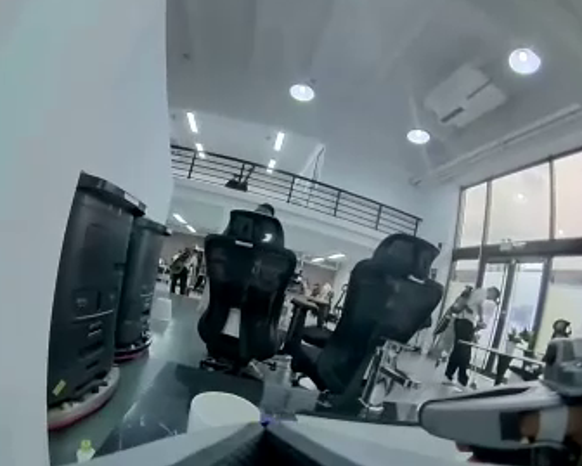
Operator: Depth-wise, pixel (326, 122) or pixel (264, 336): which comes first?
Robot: pixel (264, 336)
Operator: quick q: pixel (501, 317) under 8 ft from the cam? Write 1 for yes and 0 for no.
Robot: 0
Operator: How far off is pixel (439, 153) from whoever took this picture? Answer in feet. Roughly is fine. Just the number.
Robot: 20
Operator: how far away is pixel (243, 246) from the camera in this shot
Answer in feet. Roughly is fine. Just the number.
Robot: 4
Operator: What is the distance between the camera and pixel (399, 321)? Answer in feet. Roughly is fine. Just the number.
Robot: 4
